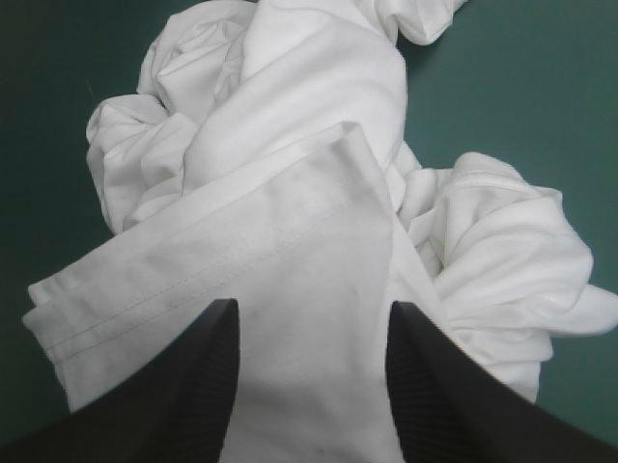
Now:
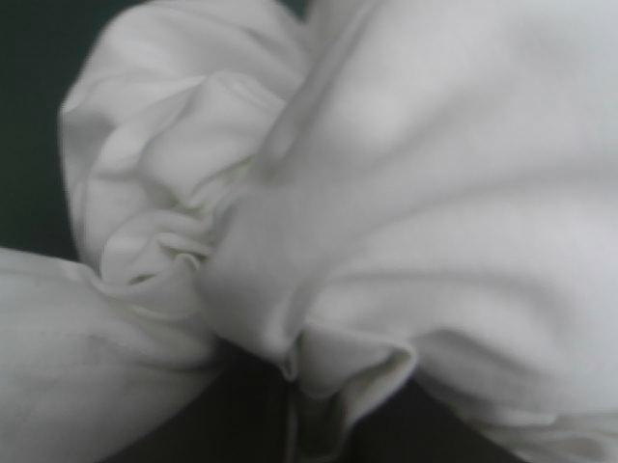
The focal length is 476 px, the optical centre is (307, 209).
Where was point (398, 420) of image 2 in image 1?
on the gripper
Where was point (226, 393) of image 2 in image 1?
on the gripper
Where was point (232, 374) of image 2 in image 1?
on the gripper
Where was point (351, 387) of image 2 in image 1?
on the gripper
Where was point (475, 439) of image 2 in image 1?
on the gripper
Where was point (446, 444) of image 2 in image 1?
on the gripper
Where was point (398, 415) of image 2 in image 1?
on the gripper
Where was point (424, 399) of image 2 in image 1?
on the gripper
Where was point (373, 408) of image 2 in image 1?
on the gripper
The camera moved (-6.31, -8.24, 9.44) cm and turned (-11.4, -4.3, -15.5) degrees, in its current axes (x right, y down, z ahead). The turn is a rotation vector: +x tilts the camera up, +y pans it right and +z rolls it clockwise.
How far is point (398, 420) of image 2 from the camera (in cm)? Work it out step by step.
In image 1: it moves with the camera, so can't triangulate
Depth ≈ 7.0 cm
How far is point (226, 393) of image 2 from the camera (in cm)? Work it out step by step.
In image 1: it moves with the camera, so can't triangulate
Depth ≈ 7.7 cm
